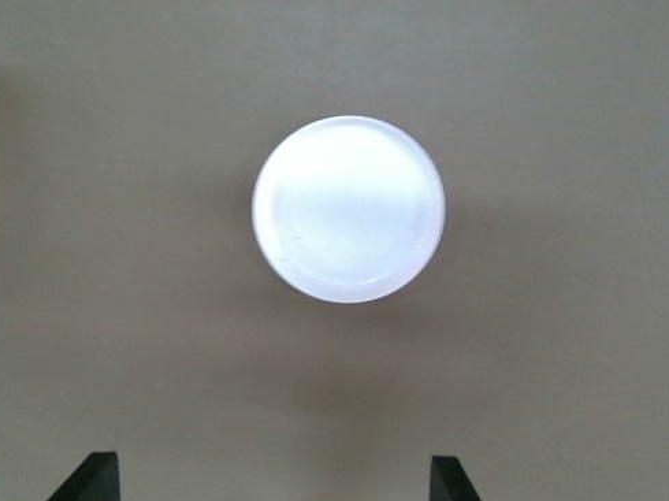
A straight line from the point at (565, 382) to the white plate at (349, 210) would be 11.8 inches long.
Relative to the camera, the white plate at (349, 210) sits at a depth of 21.0 inches.
Seen from the camera, of the point at (188, 500) and the point at (598, 305) the further one is the point at (188, 500).
